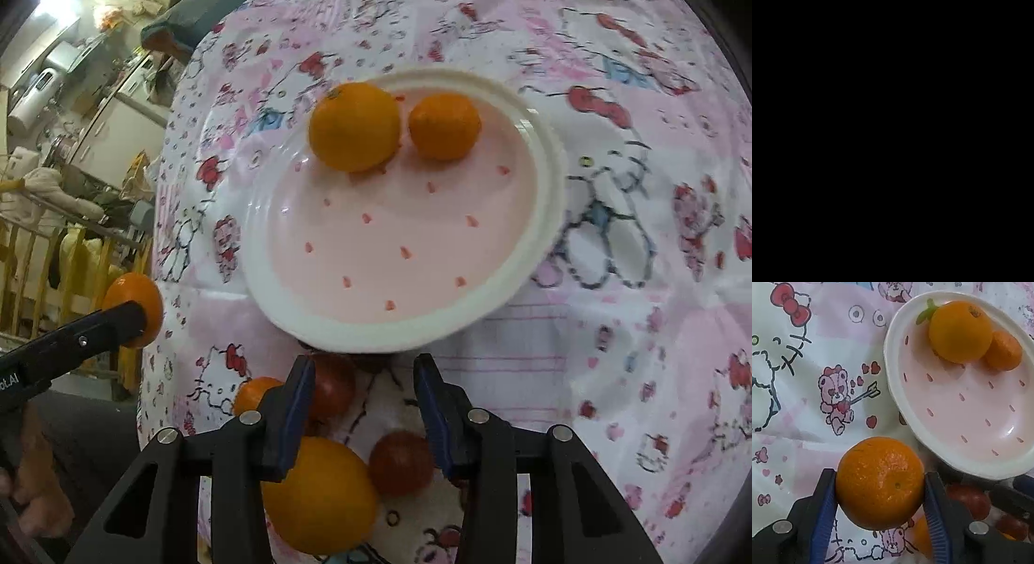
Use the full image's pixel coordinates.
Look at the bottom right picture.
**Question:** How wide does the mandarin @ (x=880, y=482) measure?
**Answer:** 1.5 inches

